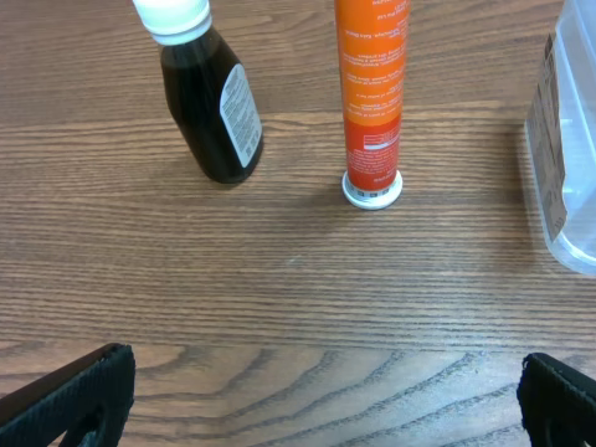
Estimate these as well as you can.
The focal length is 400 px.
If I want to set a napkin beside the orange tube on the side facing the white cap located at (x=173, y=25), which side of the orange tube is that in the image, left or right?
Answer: left
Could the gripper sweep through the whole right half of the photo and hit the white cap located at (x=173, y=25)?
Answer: no
